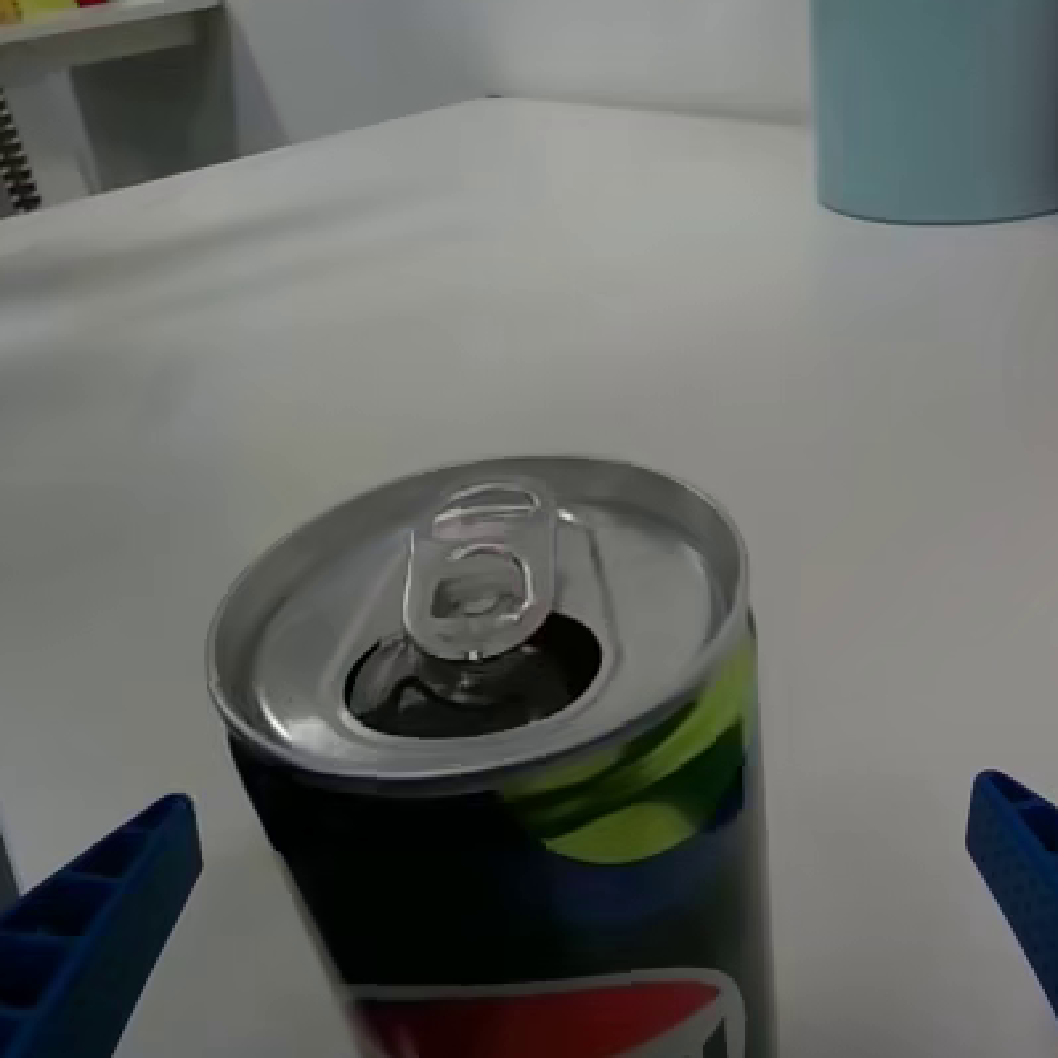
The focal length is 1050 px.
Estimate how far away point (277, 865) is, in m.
0.209
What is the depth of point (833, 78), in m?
0.514
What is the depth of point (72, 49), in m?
1.483
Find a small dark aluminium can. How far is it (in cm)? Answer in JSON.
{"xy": [521, 786], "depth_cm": 8.3}
